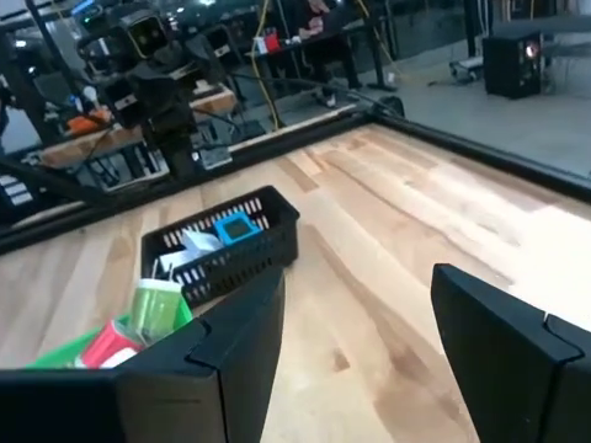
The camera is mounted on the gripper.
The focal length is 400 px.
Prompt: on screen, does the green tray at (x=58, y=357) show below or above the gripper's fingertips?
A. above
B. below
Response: B

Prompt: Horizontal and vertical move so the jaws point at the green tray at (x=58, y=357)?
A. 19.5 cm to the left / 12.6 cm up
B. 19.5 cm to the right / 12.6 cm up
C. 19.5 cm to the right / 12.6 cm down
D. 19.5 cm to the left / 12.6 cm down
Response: D

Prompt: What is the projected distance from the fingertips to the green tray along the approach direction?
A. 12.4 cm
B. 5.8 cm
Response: A

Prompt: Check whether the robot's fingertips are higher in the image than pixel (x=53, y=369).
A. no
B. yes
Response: B

